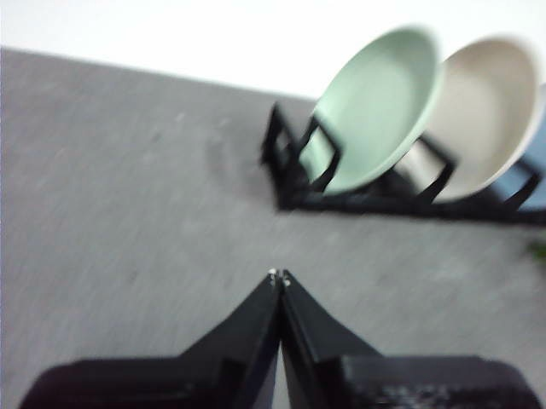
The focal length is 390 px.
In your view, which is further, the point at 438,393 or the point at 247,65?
the point at 247,65

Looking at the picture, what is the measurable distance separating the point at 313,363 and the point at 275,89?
2.534ft

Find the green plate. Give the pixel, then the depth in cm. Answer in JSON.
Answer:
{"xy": [376, 106], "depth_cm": 45.9}

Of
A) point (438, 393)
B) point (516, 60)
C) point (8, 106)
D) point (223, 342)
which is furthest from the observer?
point (8, 106)

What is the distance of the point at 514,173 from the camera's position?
1.758ft

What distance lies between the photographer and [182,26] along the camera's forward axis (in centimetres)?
69.0

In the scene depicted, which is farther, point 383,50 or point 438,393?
point 383,50

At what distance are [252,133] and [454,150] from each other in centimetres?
28.4

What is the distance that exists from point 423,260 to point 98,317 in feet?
1.02

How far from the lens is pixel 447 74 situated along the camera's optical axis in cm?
53.3

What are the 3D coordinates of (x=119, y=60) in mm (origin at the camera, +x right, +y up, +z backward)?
(-284, 259, -695)

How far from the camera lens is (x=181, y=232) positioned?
35.7 centimetres

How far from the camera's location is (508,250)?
0.46 meters

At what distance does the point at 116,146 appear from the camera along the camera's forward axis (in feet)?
1.52

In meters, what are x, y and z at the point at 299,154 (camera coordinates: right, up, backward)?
(0.021, 0.052, -0.395)

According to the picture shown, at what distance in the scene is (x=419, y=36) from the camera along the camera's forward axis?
416 mm

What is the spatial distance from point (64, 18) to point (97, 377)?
74.8cm

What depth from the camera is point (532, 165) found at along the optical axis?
511 millimetres
